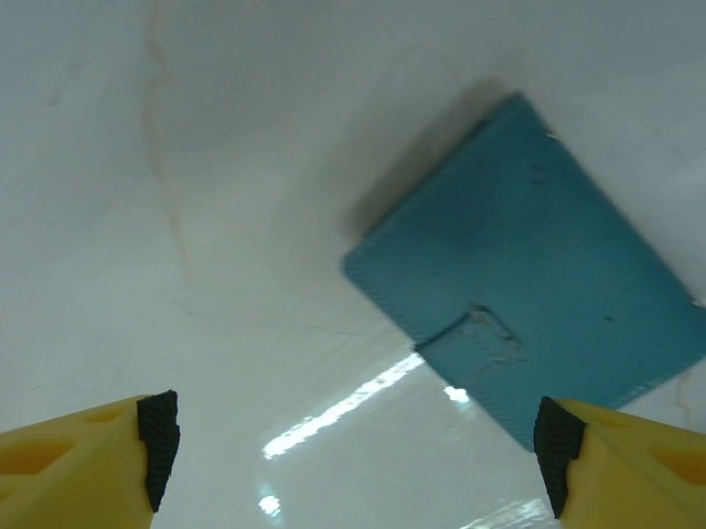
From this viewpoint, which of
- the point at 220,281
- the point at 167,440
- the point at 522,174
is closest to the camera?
the point at 167,440

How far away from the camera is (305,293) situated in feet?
0.537

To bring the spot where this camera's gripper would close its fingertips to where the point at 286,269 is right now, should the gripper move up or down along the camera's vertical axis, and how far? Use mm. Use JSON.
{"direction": "up", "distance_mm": 32}

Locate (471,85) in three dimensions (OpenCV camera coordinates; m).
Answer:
(0.039, -0.058, 0.140)

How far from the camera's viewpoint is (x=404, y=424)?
0.176m

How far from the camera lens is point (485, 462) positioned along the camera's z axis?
0.177 m

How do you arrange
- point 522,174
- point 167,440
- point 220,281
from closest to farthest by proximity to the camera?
point 167,440, point 522,174, point 220,281

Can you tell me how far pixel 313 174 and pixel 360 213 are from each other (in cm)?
2.1

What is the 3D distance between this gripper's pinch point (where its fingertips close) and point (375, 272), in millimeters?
60

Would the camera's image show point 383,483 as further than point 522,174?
Yes

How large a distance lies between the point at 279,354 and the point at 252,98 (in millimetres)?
95

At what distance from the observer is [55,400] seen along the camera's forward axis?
0.187 meters

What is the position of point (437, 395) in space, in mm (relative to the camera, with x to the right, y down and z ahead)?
(34, 52, 171)

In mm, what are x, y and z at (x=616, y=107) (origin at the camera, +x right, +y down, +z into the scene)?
(86, -51, 138)

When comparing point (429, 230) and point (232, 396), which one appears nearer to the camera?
point (429, 230)

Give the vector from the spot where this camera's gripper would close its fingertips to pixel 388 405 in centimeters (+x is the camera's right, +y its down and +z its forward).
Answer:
(1.4, 2.3, 8.0)

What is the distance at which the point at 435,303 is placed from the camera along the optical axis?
14.8 centimetres

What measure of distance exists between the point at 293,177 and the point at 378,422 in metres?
0.103

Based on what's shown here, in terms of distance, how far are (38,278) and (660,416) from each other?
250mm

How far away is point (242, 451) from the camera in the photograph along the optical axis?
0.186 metres

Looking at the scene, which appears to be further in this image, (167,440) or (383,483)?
(383,483)

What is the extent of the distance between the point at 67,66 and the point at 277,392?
0.142m

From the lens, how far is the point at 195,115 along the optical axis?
0.150 m

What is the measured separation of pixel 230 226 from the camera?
15.9cm

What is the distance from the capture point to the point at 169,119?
151 mm

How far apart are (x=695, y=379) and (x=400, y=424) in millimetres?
112

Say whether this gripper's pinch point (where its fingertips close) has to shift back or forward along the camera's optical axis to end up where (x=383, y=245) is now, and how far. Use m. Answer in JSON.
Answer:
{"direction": "forward", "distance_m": 0.049}
